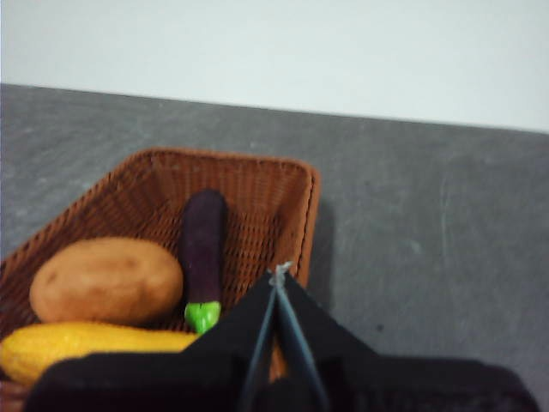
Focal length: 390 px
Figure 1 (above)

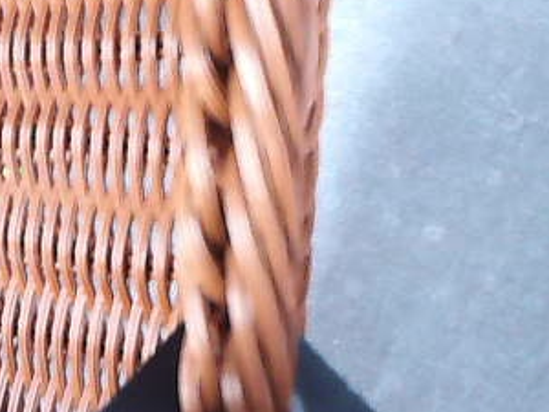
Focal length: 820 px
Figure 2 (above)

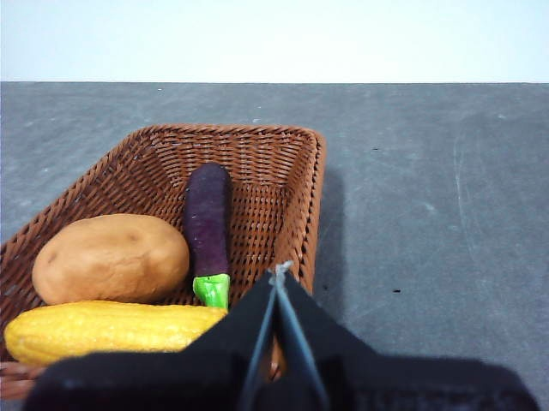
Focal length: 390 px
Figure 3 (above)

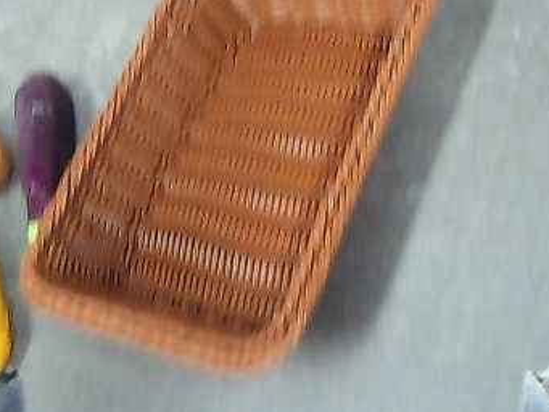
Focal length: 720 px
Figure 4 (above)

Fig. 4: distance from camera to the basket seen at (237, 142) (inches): 19.8
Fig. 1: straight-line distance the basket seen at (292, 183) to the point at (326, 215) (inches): 2.6
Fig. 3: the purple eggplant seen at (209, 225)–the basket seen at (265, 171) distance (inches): 4.7
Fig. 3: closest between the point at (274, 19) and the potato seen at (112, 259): potato seen at (112, 259)
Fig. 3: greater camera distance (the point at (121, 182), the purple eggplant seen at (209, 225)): point at (121, 182)
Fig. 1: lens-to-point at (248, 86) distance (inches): 28.8
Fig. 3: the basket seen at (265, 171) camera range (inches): 15.3
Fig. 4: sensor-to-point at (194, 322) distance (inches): 17.1
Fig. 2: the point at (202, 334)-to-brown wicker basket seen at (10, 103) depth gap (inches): 4.5
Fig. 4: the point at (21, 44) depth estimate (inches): 25.8
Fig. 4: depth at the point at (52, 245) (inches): 17.6
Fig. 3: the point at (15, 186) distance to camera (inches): 17.0
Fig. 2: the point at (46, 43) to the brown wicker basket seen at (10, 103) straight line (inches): 0.7
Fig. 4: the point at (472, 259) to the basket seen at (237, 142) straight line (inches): 7.2
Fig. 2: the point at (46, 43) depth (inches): 7.8
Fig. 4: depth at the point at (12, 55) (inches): 25.7
